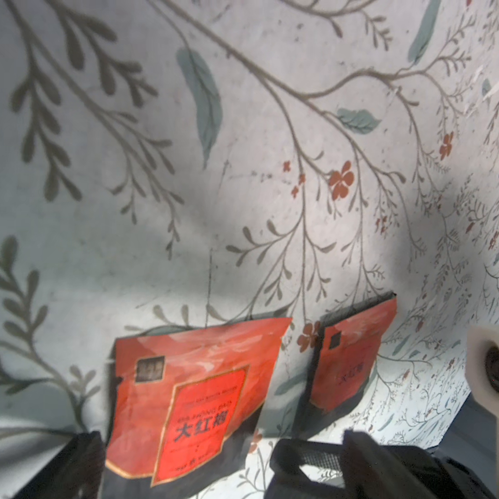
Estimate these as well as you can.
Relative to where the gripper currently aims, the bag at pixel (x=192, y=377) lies 0.9 cm to the left and 0.3 cm up.
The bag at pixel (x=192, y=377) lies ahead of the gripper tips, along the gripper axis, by 2.4 cm.
